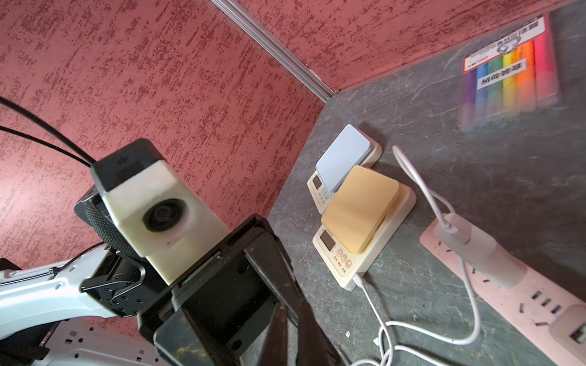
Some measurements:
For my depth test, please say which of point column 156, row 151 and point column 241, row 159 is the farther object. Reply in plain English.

Farther: point column 241, row 159

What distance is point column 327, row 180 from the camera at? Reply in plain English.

It's about 50.9 centimetres away.

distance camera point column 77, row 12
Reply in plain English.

Somewhere near 54.7 centimetres.

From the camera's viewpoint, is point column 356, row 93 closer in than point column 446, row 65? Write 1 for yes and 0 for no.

0

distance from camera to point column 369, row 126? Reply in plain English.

Roughly 53.8 centimetres from the viewpoint.

